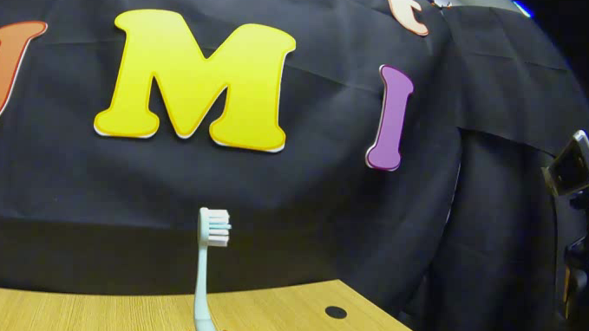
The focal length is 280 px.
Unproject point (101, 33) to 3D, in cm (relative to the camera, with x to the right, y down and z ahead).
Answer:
(-26.7, -26.2, 31.7)

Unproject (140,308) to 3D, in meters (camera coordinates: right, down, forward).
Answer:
(-0.290, 0.317, 0.411)

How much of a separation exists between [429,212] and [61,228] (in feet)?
2.995

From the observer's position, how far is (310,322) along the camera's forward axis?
1.683 ft

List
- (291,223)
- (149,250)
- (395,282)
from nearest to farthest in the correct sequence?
(149,250)
(291,223)
(395,282)

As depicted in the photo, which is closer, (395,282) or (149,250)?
(149,250)

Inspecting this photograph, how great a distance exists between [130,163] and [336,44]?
491 millimetres

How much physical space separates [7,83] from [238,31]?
39.8cm

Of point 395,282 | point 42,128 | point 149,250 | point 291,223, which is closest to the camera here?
point 42,128

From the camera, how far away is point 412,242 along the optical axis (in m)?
0.762

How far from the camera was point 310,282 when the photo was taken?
66.8 cm

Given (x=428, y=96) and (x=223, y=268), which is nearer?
(x=223, y=268)

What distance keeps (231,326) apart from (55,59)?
627mm

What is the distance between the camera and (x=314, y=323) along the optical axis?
20.27 inches

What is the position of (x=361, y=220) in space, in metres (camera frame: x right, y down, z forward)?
(0.175, 0.149, 0.686)

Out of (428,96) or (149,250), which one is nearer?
(149,250)

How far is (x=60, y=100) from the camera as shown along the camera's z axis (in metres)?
0.300

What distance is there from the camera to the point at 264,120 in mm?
489

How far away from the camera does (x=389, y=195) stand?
0.724 meters

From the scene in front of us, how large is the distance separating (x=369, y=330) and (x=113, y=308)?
0.583 meters

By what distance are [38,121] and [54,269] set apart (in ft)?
0.956

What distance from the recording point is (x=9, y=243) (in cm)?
25.3

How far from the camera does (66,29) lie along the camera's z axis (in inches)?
10.95
